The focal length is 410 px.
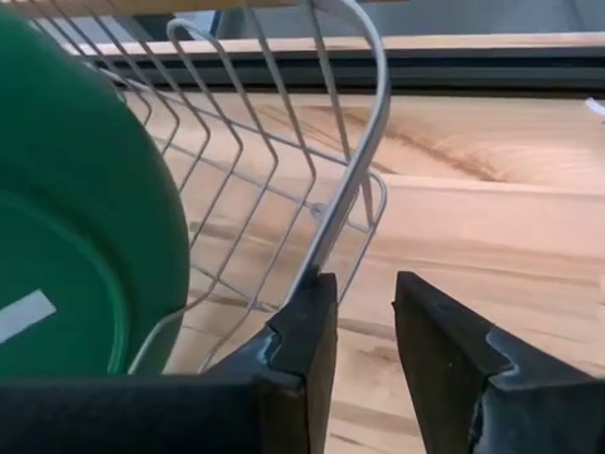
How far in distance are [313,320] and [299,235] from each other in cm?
18.2

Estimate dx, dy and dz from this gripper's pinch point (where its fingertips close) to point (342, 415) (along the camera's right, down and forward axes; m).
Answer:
(0.004, 0.084, 0.113)

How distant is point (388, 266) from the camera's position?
0.768ft

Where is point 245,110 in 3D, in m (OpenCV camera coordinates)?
(-0.041, -0.084, 0.299)

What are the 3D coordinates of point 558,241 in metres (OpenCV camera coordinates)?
(0.136, 0.008, 0.207)

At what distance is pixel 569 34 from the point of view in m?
0.228

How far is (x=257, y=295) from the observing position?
0.255 m

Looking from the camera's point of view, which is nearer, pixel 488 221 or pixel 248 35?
pixel 488 221

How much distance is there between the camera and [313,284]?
9.7 centimetres

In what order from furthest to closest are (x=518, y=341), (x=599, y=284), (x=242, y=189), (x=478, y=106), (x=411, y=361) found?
(x=242, y=189)
(x=478, y=106)
(x=599, y=284)
(x=411, y=361)
(x=518, y=341)

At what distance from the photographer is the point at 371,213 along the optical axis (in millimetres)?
242

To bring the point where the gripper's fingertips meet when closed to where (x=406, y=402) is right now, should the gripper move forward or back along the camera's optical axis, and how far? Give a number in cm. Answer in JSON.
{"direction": "forward", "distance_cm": 10.4}

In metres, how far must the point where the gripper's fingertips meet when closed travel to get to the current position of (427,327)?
0.027

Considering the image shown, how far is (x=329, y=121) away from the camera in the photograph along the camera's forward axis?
0.896 ft

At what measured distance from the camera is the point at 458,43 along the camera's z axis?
0.817 feet

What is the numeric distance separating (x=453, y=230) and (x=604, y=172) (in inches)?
3.35

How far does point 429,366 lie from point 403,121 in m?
0.201

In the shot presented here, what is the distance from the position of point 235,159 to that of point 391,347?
162 millimetres

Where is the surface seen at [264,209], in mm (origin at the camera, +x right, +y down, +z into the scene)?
(-25, -11, 271)

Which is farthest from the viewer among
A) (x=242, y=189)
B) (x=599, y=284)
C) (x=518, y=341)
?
(x=242, y=189)

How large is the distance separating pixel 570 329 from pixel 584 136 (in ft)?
0.350

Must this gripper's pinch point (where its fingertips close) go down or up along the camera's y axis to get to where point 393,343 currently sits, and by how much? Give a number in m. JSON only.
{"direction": "down", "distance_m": 0.045}

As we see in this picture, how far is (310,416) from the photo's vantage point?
0.064 m

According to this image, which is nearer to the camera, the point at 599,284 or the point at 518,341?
the point at 518,341

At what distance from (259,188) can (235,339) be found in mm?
99

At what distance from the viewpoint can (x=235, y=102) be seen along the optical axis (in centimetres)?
30.4

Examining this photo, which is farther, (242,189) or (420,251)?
(242,189)
